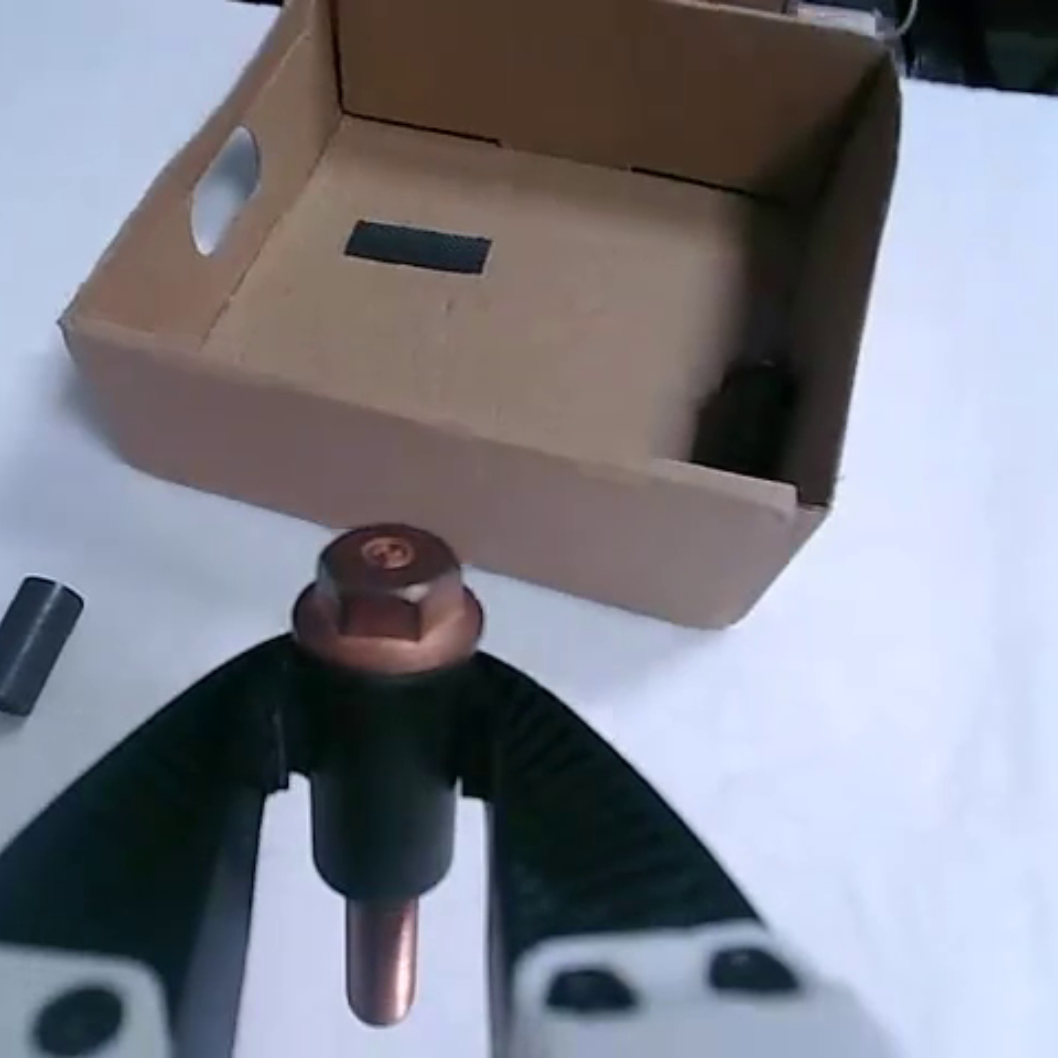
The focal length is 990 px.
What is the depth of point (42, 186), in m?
0.383
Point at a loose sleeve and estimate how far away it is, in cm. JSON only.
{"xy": [18, 644], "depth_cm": 25.9}
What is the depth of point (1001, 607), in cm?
27.5
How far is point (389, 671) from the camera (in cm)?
11.7
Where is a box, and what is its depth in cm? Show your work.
Pixel: (424, 472)
Opposite edges: (165, 169), (860, 343)
Span in the image = √((860 − 165)² + (343 − 169)²) = 716 px
True span ≈ 19.7 cm
Distance from the camera = focal length × true span ÷ span in the image = 990 × 19.7 ÷ 716 = 27.2 cm
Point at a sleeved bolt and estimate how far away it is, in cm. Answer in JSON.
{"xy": [391, 598], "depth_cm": 11.4}
